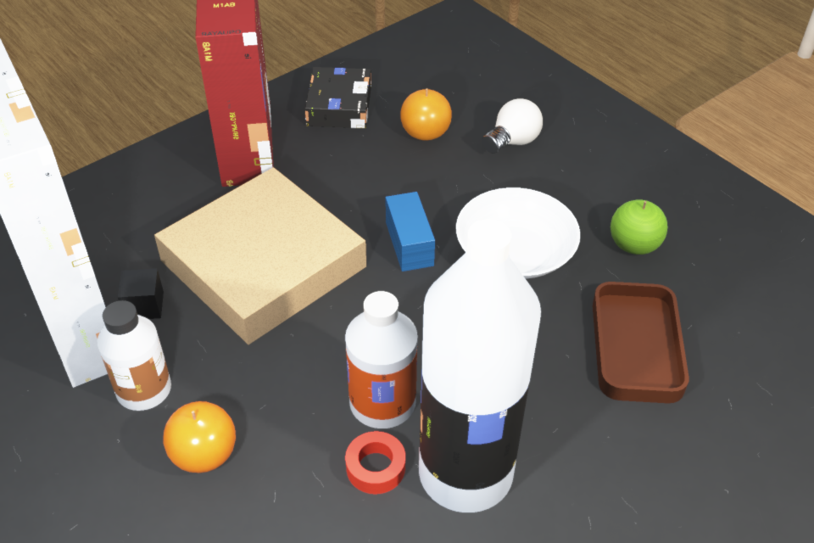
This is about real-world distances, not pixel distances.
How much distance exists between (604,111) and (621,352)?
1.309 ft

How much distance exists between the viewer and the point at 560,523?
870mm

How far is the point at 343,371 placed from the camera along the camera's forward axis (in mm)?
982

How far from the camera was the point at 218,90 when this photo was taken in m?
1.062

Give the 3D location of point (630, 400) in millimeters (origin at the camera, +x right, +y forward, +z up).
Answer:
(220, 959, -126)

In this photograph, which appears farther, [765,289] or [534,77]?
[534,77]

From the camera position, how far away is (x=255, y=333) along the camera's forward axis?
1.001m

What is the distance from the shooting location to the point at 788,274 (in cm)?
107.6

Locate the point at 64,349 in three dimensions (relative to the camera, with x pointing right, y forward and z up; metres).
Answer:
(-0.325, 0.925, -0.074)

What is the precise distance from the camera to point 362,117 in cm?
122.7

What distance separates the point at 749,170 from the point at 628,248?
840 millimetres

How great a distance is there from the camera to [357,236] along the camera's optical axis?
41.39 inches

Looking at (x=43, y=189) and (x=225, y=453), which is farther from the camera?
(x=225, y=453)

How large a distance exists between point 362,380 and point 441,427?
119 mm

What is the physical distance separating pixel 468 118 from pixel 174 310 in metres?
0.461

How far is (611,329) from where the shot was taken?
3.338 ft

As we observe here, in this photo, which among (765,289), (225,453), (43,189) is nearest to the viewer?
(43,189)
